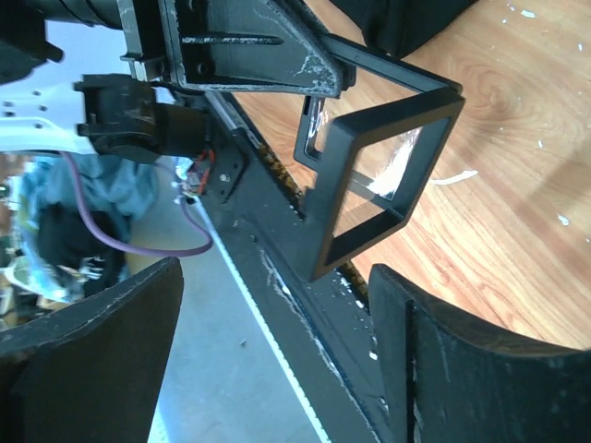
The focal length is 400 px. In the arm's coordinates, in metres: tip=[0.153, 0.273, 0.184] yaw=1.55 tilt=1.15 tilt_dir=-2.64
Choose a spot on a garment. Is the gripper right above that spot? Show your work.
Garment: at (398, 23)
Spot straight below the gripper: (475, 250)
Offset right in the image ~ -0.031 m
Offset up in the image ~ 0.153 m
Image right, in the arm's axes = (cos(yaw), sin(yaw)) = (cos(1.55), sin(1.55)) = (0.021, 1.000)
Image up, in the arm's axes = (-sin(yaw), cos(yaw)) = (-1.000, 0.021)
Move = offset right * image right + offset up * image up = -0.031 * (0.021, 1.000) + 0.153 * (-1.000, 0.021) = (-0.154, -0.028) m
Goal = tip + move = (0.153, 0.273) + (-0.154, -0.028) = (-0.001, 0.245) m
Length of the move = sqrt((-0.154)**2 + (-0.028)**2) = 0.157 m
Lined up (within 0.02 m)? 0.157 >= 0.02, so no
